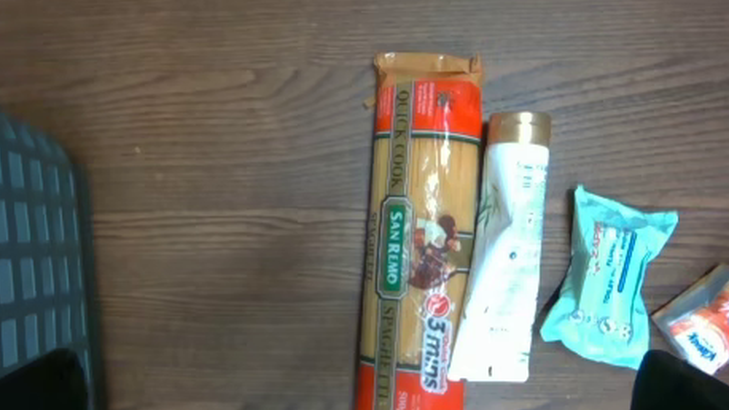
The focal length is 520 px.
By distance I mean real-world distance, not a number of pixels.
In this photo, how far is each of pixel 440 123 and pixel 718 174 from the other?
0.241 meters

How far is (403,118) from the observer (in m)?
0.416

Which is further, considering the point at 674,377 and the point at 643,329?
the point at 643,329

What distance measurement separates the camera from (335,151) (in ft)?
1.464

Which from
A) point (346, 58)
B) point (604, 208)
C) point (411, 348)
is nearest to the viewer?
point (411, 348)

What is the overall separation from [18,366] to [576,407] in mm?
411

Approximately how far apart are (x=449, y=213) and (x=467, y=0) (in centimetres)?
19.3

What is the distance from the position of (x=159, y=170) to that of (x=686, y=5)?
0.479 meters

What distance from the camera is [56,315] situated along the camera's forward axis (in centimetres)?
36.9

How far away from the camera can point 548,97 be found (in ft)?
1.457

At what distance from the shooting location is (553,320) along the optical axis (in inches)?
16.11

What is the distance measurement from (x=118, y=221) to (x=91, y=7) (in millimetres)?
200

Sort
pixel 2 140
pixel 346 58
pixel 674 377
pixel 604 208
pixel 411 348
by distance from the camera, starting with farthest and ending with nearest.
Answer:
pixel 346 58 > pixel 604 208 > pixel 411 348 > pixel 2 140 > pixel 674 377

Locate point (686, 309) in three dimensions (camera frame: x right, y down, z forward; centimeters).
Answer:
(25.0, 8.1, 40.8)

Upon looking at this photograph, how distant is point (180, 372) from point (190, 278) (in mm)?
80

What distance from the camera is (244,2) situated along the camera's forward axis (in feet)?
1.501

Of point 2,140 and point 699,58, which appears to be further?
point 699,58

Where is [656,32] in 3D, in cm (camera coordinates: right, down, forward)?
(25.0, -14.8, 44.5)

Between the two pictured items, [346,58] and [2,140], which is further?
[346,58]

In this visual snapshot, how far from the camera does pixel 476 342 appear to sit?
0.403 meters

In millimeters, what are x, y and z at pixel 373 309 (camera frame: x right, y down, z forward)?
(6, 83, 412)

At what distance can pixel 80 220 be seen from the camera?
431 mm

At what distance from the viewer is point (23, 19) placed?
1.516 ft
